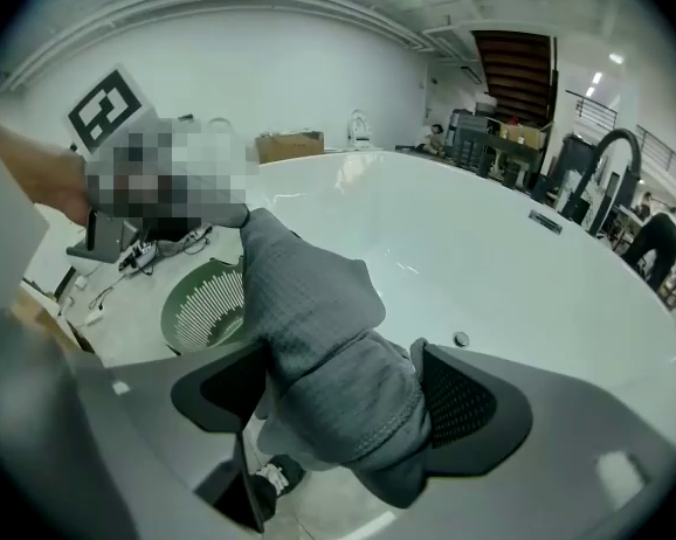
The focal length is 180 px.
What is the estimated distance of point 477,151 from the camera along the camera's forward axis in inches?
73.60

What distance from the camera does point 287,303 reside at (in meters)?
0.110

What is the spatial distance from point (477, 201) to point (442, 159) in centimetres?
295.6

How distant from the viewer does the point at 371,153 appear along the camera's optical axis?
0.702 metres

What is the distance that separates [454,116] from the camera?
239.0 cm

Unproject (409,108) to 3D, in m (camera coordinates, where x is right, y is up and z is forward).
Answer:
(1.454, 3.275, 2.623)

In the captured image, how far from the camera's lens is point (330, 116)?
6.831 ft

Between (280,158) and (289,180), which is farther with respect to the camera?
(280,158)

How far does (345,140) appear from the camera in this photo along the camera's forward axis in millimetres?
2452

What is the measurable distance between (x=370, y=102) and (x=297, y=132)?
183.8 centimetres

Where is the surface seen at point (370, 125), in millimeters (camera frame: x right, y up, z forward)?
(551, 2499, 2493)

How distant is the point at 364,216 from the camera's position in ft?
2.578

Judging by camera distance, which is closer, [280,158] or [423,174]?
[423,174]

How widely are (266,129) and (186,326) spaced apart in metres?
2.412

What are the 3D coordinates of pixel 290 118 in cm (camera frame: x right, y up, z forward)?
(-64.0, 200.0, 184.9)

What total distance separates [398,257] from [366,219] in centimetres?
23.3

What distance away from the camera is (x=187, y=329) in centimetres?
47.3

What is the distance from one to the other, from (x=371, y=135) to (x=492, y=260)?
2975mm

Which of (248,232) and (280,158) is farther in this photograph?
(280,158)

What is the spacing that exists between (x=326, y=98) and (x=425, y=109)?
252.5cm

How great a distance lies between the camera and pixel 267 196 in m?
0.552

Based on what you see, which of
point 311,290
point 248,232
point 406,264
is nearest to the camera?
point 311,290

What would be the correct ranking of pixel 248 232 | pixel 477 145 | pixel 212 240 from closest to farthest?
1. pixel 248 232
2. pixel 212 240
3. pixel 477 145
